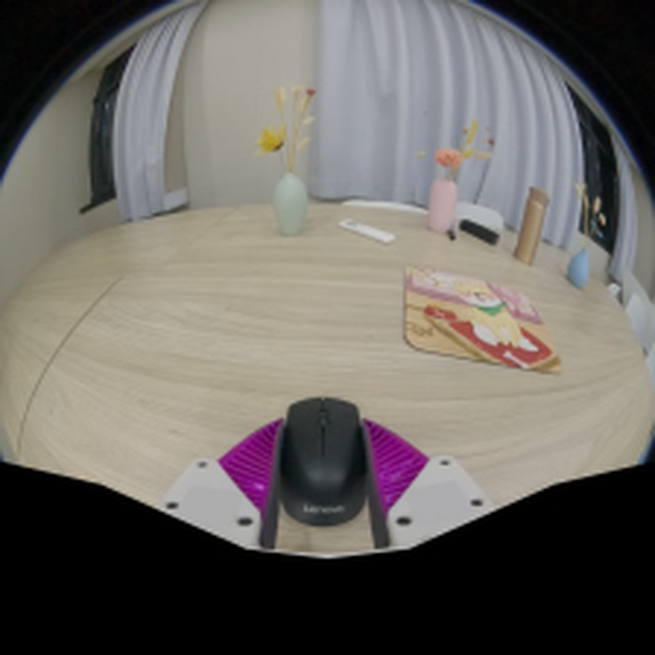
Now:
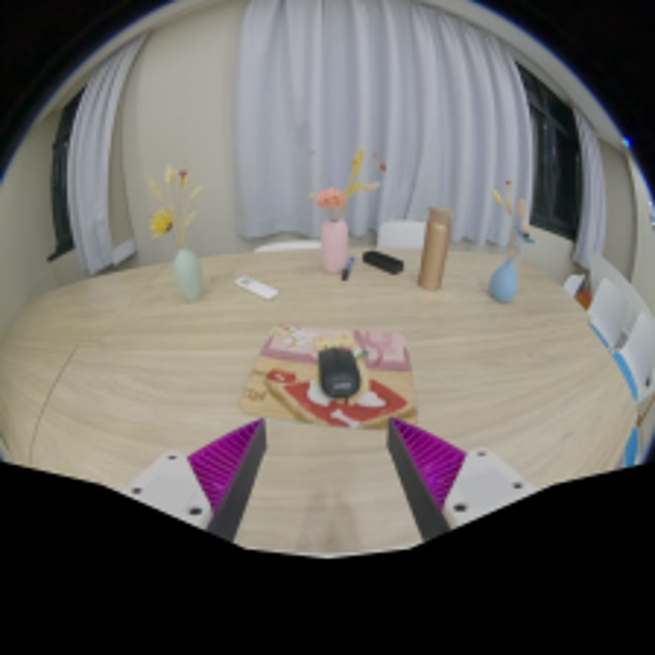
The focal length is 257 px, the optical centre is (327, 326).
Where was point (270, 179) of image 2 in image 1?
[350, 142]
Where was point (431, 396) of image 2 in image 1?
[562, 349]
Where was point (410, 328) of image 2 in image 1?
[527, 291]
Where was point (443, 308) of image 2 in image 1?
[541, 280]
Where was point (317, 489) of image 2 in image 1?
[516, 433]
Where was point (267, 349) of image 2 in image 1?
[411, 286]
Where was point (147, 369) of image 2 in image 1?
[246, 296]
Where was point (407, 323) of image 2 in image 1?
[523, 286]
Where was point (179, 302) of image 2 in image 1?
[272, 236]
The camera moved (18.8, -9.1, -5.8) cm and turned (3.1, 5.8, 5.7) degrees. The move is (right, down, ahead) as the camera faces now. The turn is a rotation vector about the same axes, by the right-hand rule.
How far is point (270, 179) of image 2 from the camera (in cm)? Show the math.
In image 1: (350, 142)
Lens distortion: too large to triangulate
Estimated depth ≈ 101.7 cm
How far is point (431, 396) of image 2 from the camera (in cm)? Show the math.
In image 1: (562, 349)
Lens distortion: too large to triangulate
Estimated depth ≈ 36.2 cm
